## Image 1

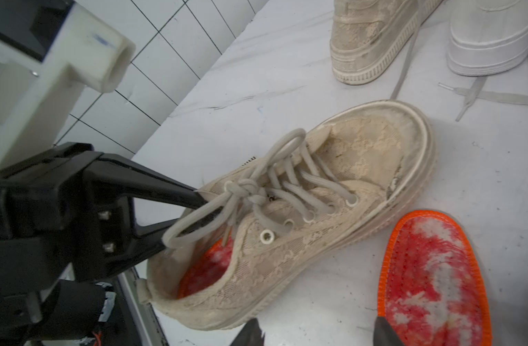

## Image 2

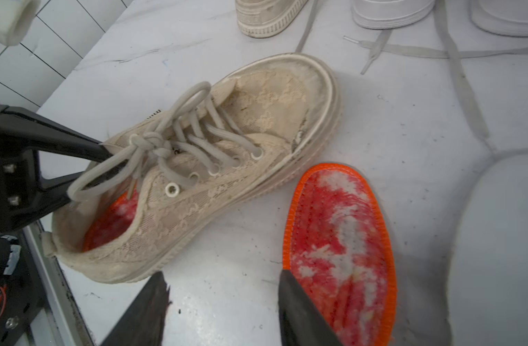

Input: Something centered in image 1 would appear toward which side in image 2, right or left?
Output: left
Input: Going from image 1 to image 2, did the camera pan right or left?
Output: right
